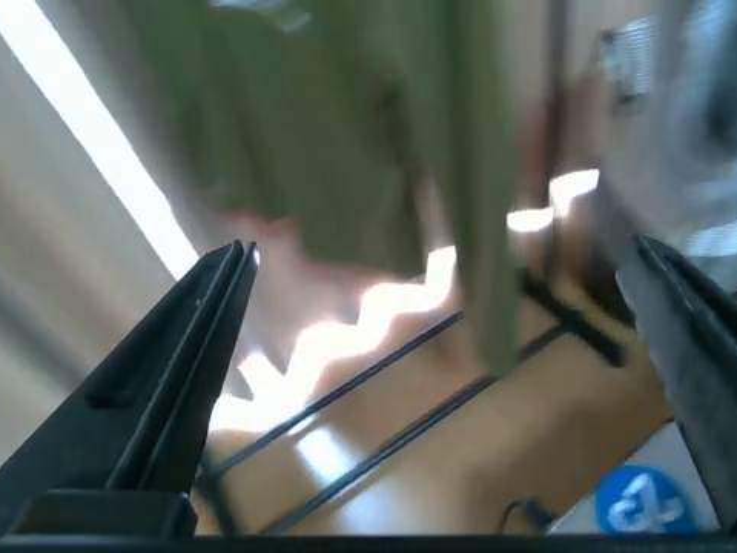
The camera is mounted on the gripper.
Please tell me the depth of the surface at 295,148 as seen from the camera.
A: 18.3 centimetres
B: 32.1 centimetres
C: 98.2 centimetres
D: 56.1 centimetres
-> D: 56.1 centimetres
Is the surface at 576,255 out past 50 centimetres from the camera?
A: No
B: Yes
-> B: Yes
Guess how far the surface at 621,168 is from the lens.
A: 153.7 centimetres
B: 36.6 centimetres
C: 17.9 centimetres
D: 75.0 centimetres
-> D: 75.0 centimetres
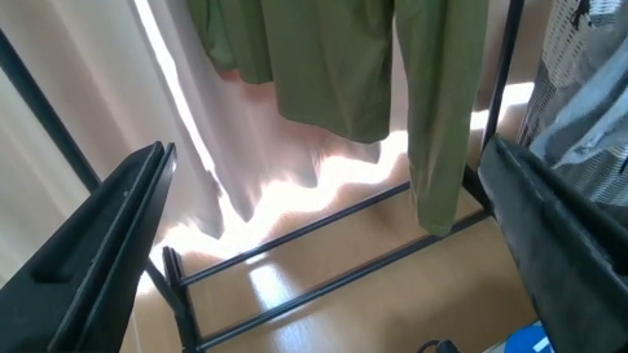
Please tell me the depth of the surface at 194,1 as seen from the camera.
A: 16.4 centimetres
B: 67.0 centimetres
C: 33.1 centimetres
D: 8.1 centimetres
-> B: 67.0 centimetres
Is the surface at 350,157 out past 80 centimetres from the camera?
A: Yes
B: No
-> A: Yes
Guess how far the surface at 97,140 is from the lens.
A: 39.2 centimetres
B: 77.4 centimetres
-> B: 77.4 centimetres
